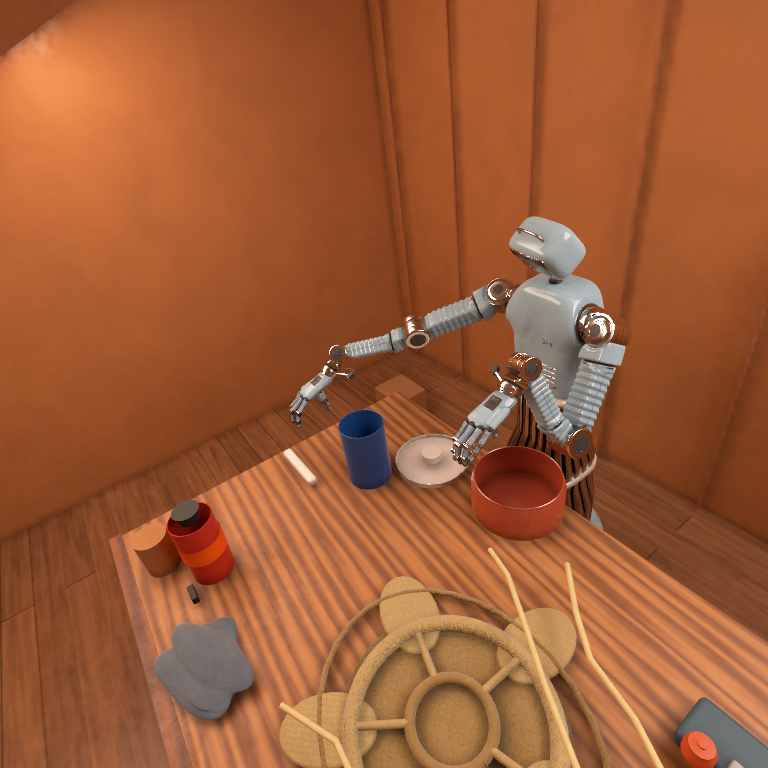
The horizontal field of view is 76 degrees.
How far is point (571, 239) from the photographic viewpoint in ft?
4.159

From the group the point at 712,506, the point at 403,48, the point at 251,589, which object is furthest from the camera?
the point at 403,48

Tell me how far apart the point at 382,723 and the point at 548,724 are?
1.144 ft

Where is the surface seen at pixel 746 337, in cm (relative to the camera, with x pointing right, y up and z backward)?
(135.2, 17.3, -181.4)

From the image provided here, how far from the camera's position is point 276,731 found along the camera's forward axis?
3.571 ft

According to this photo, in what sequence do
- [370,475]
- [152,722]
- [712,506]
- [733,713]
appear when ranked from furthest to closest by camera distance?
[712,506]
[152,722]
[370,475]
[733,713]

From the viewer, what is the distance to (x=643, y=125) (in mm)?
1801

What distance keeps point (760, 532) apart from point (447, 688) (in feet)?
5.814

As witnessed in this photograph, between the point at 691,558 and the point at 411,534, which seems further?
the point at 691,558

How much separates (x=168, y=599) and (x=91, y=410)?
1.700 m

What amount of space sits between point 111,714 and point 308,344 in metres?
2.202

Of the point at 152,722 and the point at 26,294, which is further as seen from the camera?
the point at 26,294

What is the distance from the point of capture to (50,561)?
2521mm

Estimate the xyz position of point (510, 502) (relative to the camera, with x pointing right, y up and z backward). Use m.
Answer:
(0.399, -0.373, -1.532)

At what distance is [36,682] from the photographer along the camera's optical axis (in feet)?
6.552

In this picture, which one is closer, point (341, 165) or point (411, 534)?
point (411, 534)

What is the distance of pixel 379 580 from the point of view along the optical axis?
1.369 m

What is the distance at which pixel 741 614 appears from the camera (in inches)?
73.28

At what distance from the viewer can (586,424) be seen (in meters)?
1.347

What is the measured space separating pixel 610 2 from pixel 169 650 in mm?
2497

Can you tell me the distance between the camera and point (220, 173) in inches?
102.29

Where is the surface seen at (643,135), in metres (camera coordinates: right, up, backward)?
(0.968, 0.927, -1.815)

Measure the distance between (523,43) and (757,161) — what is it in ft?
3.484
